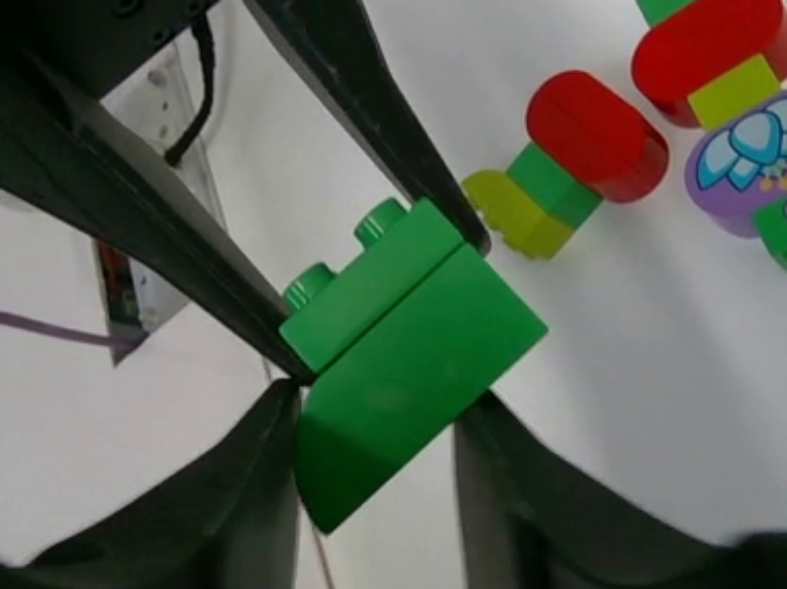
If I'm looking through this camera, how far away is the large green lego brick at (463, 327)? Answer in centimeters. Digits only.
12.6

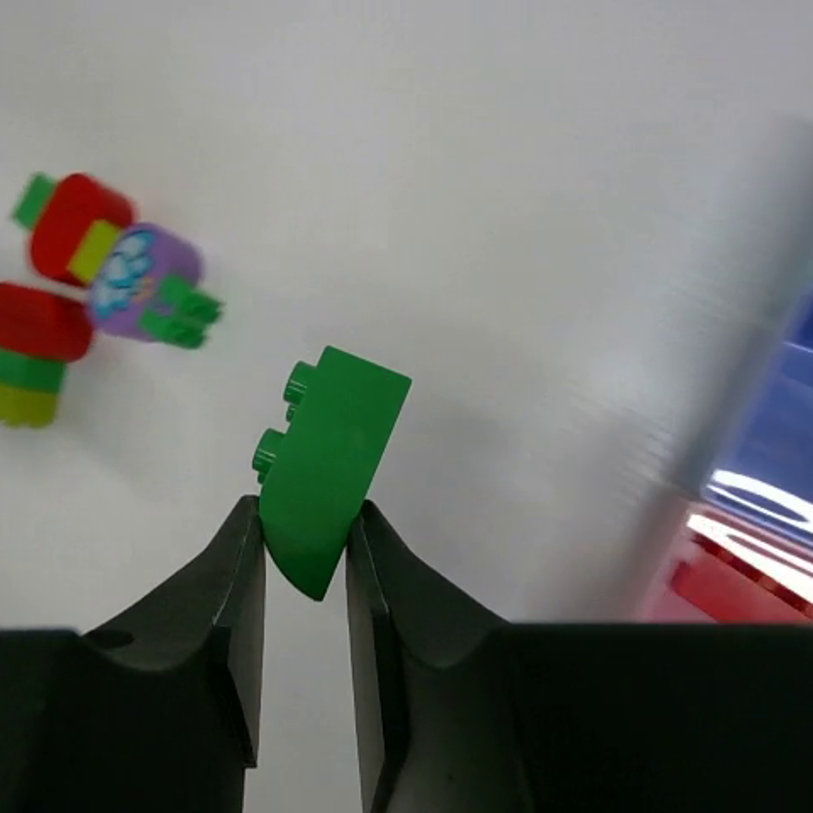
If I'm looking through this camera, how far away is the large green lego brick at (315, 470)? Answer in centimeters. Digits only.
12.6

